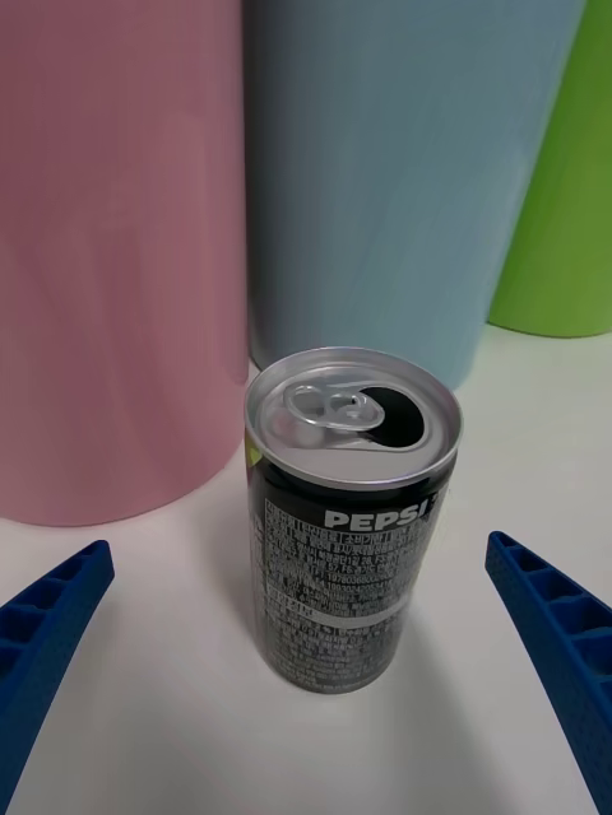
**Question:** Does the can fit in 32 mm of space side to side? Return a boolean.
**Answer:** false

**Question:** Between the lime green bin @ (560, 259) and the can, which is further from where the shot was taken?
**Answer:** Of the can and the lime green bin @ (560, 259), the more remote from the camera is the lime green bin.

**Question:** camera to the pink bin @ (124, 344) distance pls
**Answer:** Looking through the camera, the pink bin @ (124, 344) is about 174 mm away.

